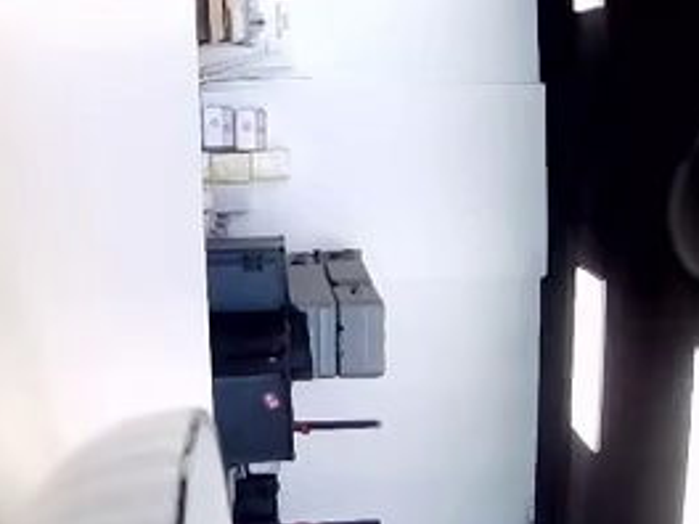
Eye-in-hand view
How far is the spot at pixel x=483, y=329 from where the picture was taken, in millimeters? Estimated at 4149 millimeters.
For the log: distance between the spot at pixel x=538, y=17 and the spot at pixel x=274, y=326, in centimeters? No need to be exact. Approximately 151 centimeters.
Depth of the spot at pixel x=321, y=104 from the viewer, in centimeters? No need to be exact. It's roughly 397 centimeters from the lens.
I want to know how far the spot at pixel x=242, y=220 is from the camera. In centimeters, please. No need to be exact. 401 centimeters.
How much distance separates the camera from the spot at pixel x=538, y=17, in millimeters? I'd say 4012 millimeters.
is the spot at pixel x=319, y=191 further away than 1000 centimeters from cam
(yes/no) no
